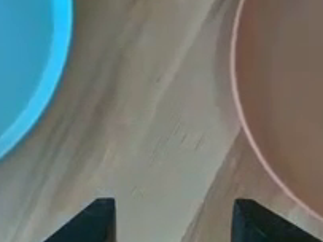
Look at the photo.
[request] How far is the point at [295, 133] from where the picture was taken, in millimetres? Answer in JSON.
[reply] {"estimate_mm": 275}
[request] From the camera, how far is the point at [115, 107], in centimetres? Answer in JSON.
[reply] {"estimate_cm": 27.4}
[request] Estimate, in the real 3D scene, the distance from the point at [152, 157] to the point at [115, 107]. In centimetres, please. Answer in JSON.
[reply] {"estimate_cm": 3.3}
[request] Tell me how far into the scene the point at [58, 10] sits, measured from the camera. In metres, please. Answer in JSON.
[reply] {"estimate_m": 0.269}
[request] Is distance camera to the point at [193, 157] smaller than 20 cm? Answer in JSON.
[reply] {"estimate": false}
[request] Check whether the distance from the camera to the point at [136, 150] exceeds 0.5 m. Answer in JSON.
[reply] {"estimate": false}
